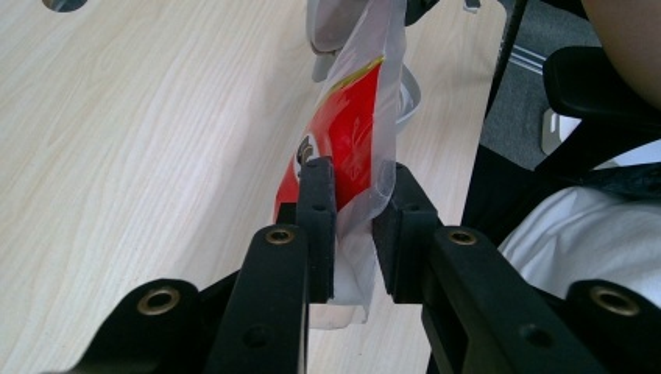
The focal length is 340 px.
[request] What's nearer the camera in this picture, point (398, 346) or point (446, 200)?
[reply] point (398, 346)
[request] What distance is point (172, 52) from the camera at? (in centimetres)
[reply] 39
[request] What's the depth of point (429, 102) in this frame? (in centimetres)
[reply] 41
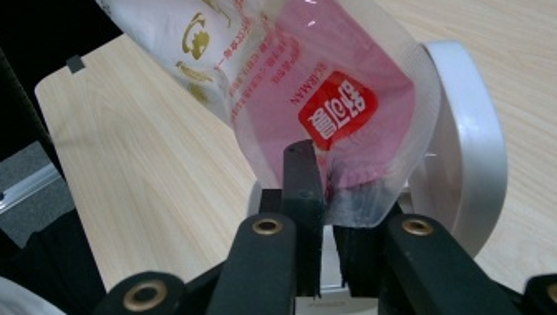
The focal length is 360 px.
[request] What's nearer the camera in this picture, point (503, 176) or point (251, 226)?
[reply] point (251, 226)
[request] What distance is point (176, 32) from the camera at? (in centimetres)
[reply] 13
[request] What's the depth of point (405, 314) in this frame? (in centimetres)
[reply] 7
